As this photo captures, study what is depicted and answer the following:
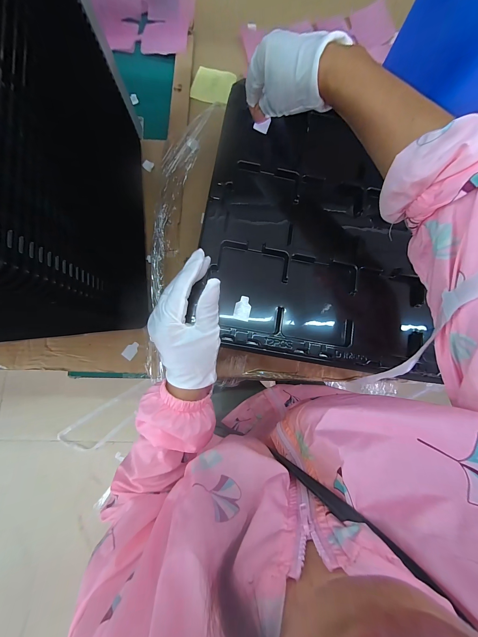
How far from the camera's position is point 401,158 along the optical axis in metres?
0.194

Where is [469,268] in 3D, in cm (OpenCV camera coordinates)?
(17.3, -3.8, 18.1)

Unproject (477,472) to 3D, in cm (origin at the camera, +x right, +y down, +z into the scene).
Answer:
(14.3, 9.2, 14.4)

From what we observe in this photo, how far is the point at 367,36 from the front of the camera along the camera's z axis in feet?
1.616

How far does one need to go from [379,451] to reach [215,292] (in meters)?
0.189

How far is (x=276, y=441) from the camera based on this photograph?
30.9 cm

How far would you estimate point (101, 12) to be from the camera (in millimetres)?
465

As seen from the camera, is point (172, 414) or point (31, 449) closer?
point (172, 414)

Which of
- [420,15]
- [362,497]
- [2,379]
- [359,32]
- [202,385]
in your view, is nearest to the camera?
[362,497]

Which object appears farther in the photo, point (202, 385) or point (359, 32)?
point (359, 32)

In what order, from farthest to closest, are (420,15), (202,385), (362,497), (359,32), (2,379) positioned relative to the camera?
1. (2,379)
2. (359,32)
3. (420,15)
4. (202,385)
5. (362,497)

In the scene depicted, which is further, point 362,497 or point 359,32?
point 359,32

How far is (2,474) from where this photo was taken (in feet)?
3.390

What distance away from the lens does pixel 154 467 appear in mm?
278

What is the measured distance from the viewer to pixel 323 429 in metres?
0.232

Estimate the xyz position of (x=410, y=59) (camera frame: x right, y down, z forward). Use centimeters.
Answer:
(25.7, -38.8, 36.0)

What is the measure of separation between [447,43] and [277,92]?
0.888 feet

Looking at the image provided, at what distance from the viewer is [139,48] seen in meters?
0.469

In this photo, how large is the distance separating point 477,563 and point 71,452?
126.9 centimetres

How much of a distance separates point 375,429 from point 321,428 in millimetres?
52

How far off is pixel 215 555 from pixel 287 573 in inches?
2.09

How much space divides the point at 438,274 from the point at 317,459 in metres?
0.201

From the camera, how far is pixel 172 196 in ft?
1.265
